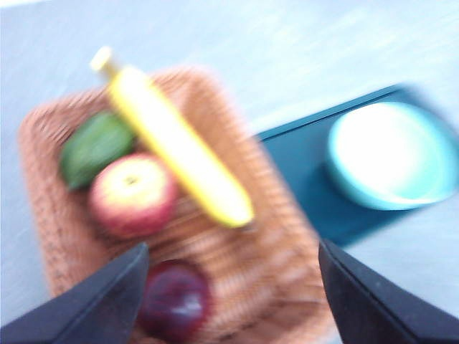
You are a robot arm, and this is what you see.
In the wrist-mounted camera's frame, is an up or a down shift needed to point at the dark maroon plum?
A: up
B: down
B: down
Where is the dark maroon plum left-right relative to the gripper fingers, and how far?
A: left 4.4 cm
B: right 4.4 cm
A: left 4.4 cm
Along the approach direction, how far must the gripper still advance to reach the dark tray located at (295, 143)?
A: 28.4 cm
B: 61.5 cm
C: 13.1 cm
A: 28.4 cm
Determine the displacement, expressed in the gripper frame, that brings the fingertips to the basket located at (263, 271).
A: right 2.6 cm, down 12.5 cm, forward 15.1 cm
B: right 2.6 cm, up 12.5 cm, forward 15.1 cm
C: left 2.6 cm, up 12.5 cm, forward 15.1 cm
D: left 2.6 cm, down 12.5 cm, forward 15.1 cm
A: right 2.6 cm, down 12.5 cm, forward 15.1 cm
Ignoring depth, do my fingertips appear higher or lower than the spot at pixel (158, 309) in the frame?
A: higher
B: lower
A: higher
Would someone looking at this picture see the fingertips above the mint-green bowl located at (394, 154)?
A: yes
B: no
B: no
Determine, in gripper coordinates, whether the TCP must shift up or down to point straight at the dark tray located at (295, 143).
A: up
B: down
B: down
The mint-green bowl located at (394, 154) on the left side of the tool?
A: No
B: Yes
A: No
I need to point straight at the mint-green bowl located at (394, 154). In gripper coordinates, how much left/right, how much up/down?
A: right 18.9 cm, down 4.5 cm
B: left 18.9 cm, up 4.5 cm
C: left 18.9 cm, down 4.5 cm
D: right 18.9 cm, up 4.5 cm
A: right 18.9 cm, down 4.5 cm
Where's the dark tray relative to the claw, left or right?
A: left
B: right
B: right
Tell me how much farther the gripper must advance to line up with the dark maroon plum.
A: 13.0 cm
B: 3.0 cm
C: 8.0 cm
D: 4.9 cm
C: 8.0 cm
